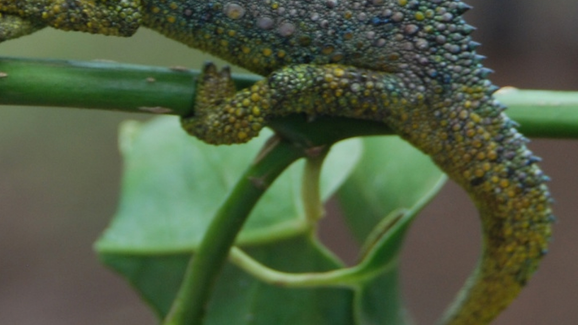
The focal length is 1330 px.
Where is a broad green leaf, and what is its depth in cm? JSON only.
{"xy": [200, 187], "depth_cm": 21.5}
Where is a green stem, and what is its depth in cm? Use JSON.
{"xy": [220, 248], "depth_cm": 18.7}
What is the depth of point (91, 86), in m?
0.168
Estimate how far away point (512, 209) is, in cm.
18.5
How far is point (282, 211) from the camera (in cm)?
20.9
